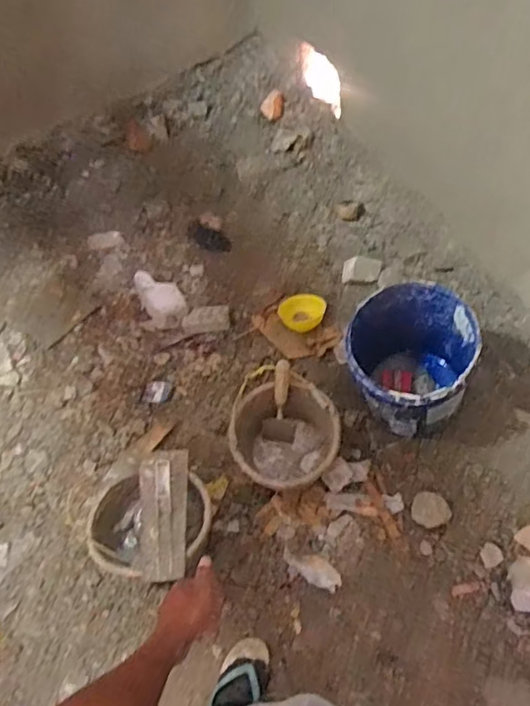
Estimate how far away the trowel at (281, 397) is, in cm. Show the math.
Edges: (289, 362), (273, 441)
Real size ≈ 20.7 cm
Size in the image = √((289 - 273)² + (441 - 362)²) = 81 px
Focal length ≈ 570 px
Depth = focal length × real size / size in the image = 570 × 20.7 / 81 = 145.7 cm
